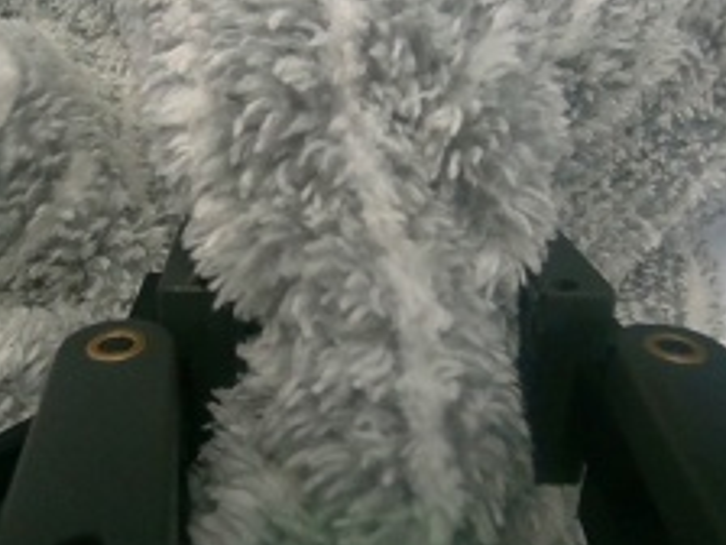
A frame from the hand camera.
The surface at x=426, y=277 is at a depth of seventy-five millimetres.
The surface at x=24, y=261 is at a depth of one hundred five millimetres.
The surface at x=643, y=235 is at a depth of one hundred twenty-six millimetres.
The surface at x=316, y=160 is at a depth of seventy-seven millimetres.
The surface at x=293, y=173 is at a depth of seventy-seven millimetres.
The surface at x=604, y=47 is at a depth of one hundred five millimetres.
